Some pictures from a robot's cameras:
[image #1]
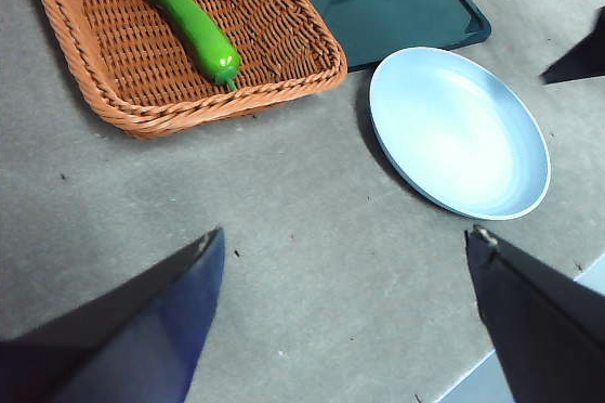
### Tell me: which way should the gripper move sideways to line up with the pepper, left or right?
left

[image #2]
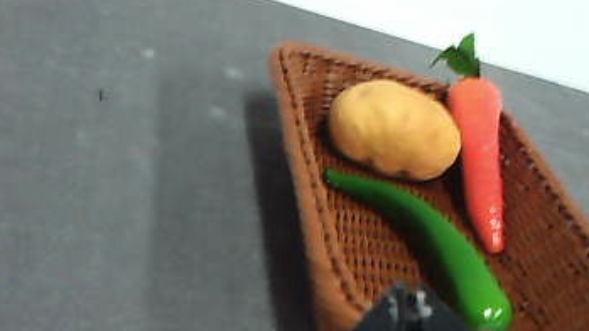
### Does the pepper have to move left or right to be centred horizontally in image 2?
left

